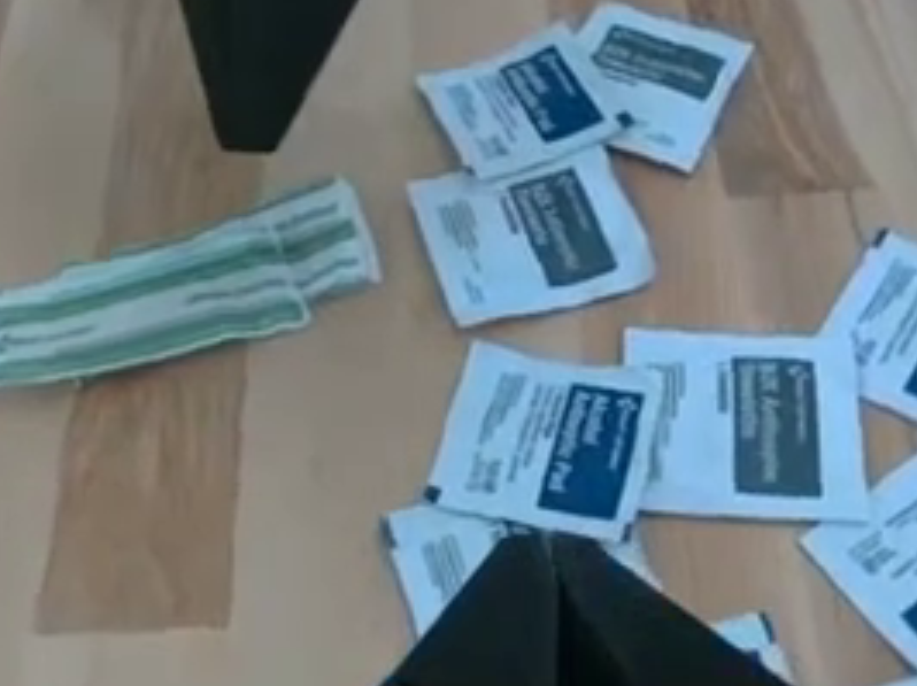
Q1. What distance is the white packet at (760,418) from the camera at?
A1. 0.272 m

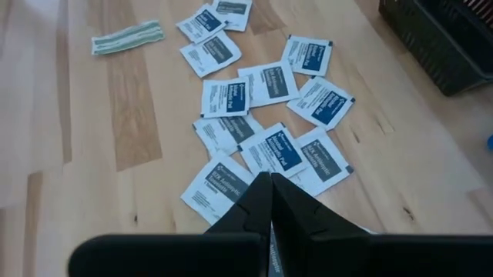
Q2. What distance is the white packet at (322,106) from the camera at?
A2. 0.250 m

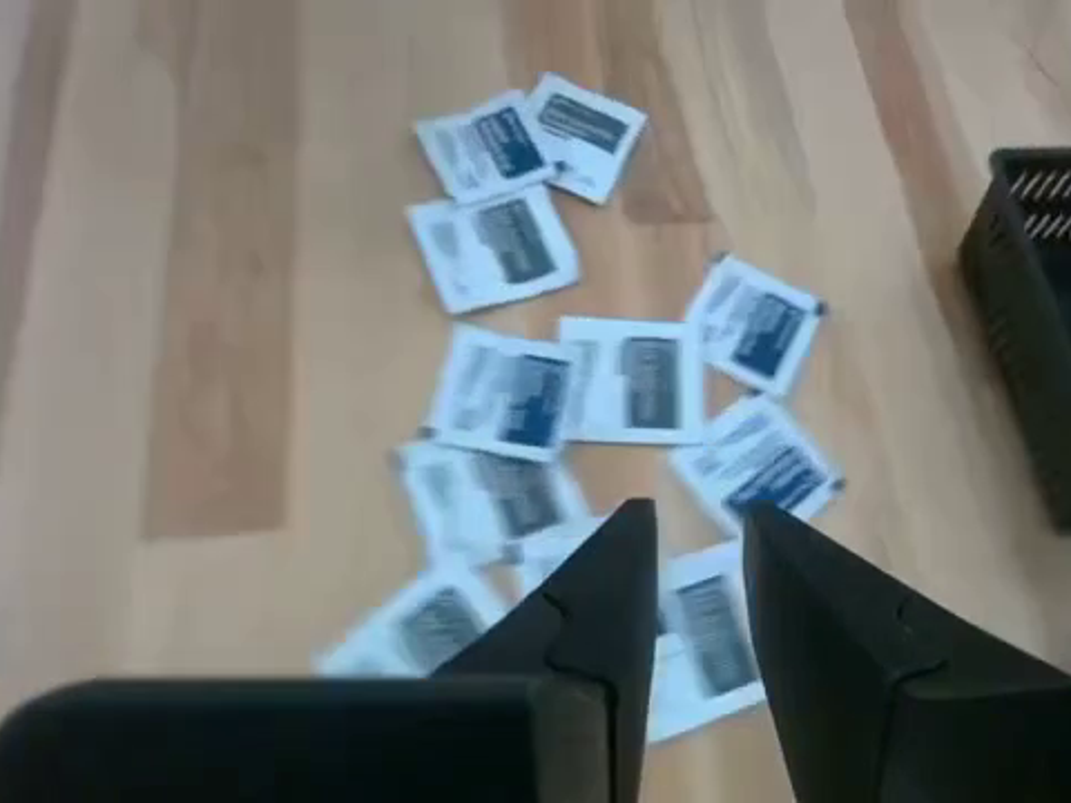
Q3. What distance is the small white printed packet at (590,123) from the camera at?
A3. 0.318 m

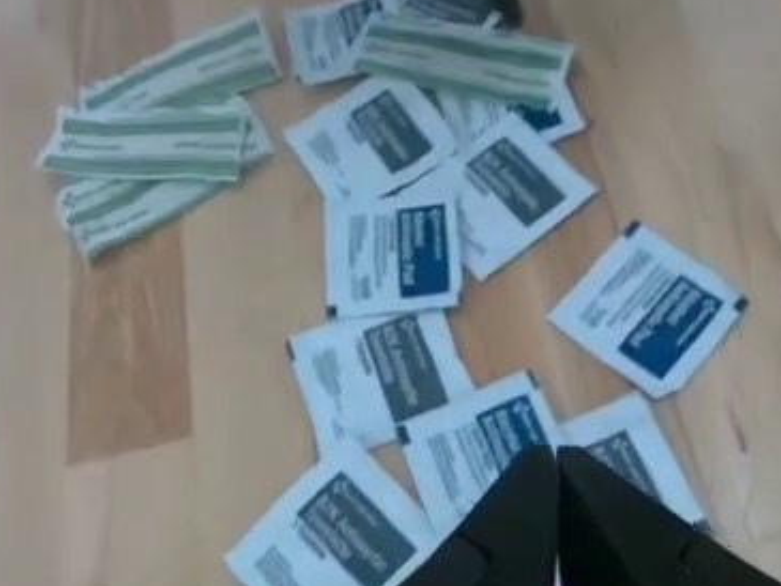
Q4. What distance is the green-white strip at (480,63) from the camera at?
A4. 0.287 m

